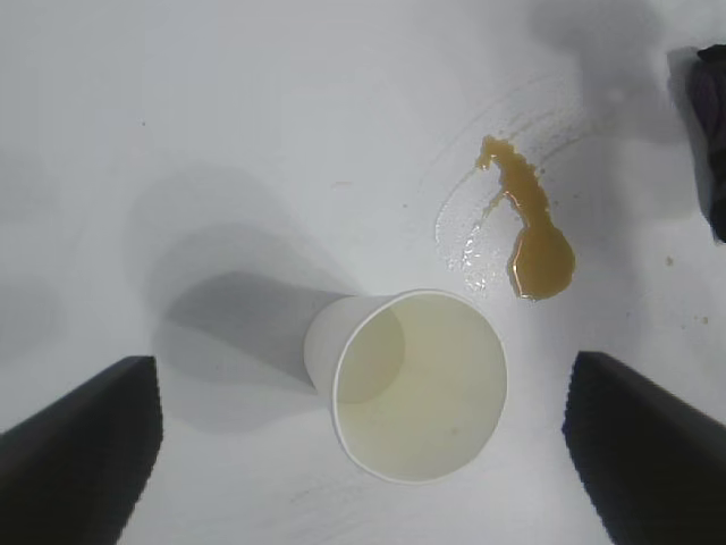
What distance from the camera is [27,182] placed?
22.0 cm

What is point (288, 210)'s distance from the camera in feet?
0.839

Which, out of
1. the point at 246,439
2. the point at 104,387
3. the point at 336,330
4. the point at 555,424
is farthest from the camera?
the point at 555,424

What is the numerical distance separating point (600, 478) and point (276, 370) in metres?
0.168

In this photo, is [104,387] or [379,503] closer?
[104,387]

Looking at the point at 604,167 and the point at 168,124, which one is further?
the point at 604,167

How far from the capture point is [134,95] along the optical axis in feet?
0.763

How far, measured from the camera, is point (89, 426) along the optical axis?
0.094 m

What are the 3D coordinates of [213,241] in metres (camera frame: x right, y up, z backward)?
(-0.065, 0.007, -0.245)

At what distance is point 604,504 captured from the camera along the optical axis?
0.359ft

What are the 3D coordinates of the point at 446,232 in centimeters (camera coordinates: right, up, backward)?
(3.6, 1.2, -28.2)

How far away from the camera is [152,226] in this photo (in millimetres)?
236

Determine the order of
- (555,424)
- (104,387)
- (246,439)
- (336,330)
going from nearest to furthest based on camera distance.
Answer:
(104,387), (336,330), (246,439), (555,424)

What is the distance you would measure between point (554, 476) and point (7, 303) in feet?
0.873

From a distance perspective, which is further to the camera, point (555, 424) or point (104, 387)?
point (555, 424)

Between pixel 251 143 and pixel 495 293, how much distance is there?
0.138 metres

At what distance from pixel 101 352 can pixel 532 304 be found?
201 millimetres

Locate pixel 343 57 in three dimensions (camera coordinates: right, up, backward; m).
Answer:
(-0.012, 0.089, -0.262)

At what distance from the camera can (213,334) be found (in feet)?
0.808

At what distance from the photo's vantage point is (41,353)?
0.733 ft

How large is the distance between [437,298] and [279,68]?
0.396 ft

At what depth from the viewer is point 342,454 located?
26.8 cm

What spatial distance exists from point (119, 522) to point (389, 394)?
17.4 cm
